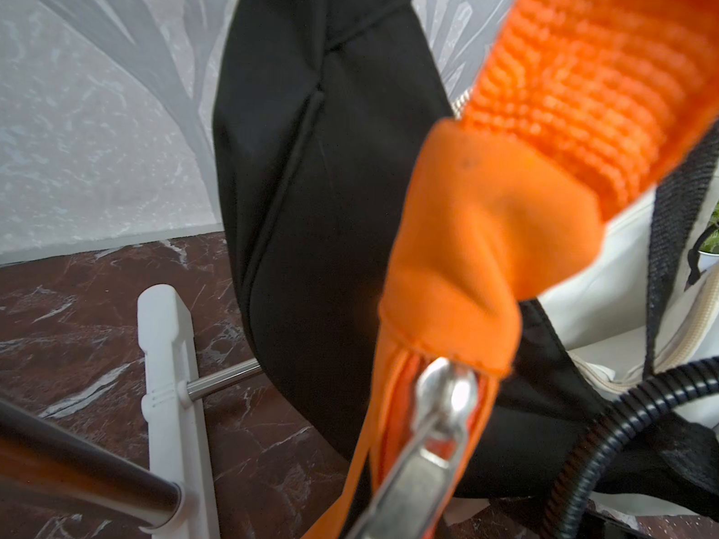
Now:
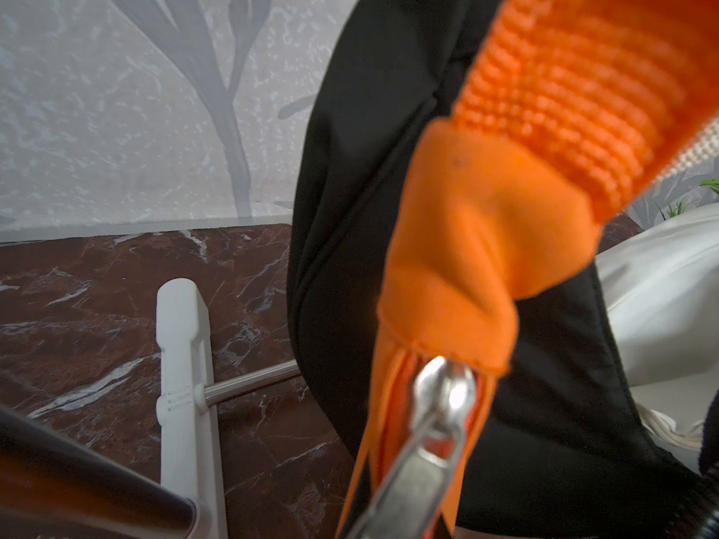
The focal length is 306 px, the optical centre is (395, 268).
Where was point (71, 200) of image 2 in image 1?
[50, 220]
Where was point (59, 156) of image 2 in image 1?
[33, 178]
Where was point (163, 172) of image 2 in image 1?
[138, 185]
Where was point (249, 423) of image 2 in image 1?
[235, 415]
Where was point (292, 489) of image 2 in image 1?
[278, 471]
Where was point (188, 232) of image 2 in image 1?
[167, 242]
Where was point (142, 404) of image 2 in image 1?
[130, 406]
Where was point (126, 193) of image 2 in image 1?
[103, 208]
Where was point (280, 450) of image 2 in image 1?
[265, 437]
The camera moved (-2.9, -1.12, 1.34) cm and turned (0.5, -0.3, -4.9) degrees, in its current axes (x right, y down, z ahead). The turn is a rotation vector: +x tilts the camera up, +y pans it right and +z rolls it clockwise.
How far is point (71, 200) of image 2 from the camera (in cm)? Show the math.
Match in image 1: (50, 220)
Lens distortion: small
Without the rotation = (50, 220) rotated by (-0.5, 0.3, 4.9) degrees = (59, 194)
Disparity in x = 59 − 71 = -12 px
Pixels from centre = 59 − 395 = -336 px
Depth = (focal length × move right − pixels from centre × move ahead) ÷ disparity = (306 × (-2.9) − (-336) × 1.34) ÷ (-12) = (-887.4 − (-450.24)) ÷ (-12) = -437.16 ÷ (-12) = 36.4 cm
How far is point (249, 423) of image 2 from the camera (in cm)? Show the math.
Match in image 1: (235, 415)
Lens distortion: small, but non-square pixels can throw off triangulation
Depth by eye ≈ 26.9 cm
